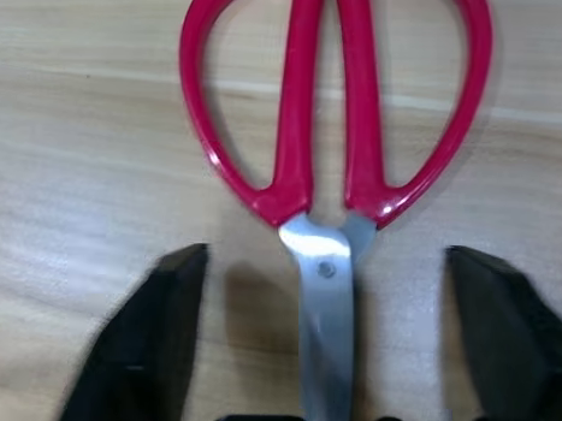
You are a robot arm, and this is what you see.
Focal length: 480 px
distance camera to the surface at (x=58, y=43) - 16 centimetres
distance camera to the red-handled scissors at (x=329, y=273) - 12 centimetres
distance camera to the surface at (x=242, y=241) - 13 centimetres
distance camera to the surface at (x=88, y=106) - 15 centimetres
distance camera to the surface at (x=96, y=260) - 14 centimetres
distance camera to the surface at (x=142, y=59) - 15 centimetres
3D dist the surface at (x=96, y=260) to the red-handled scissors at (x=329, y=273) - 7 centimetres
